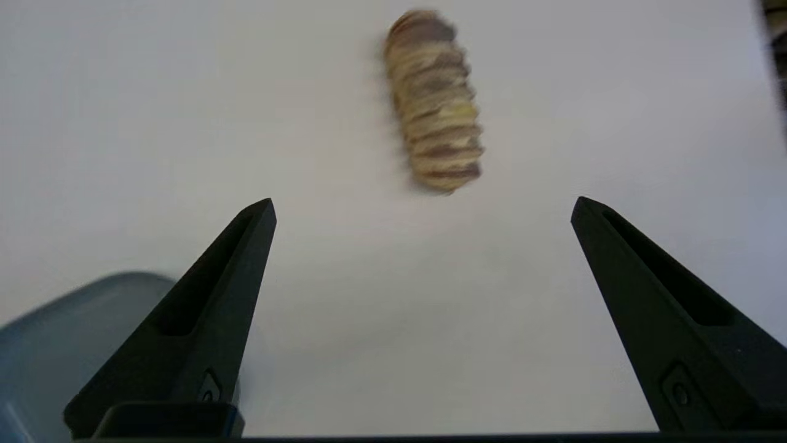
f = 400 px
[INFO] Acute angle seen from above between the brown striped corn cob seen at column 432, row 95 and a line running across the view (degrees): 79°
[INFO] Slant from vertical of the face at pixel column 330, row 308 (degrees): 90°
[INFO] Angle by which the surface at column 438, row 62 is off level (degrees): 4°
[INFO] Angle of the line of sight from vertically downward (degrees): 19°
